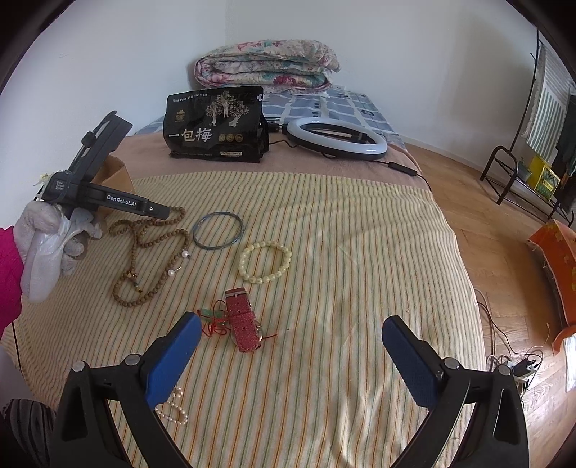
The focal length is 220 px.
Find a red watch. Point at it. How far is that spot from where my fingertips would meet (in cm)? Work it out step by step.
Where the fingertips would meet: pixel (291, 311), depth ≈ 12.9 cm
Red watch: pixel (243, 320), depth ≈ 16.2 cm
Forward = object depth − fingertip depth = 16.2 − 12.9 = 3.3 cm
Right of the fingertips ≈ -3.6 cm
Down from the fingertips ≈ 1.8 cm
Total distance = √(forward² + right² + down²) = √(3.3² + (-3.6)² + 1.8²) = 5.2 cm
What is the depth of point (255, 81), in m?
0.876
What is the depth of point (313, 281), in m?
0.243
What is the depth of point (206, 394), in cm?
16.1
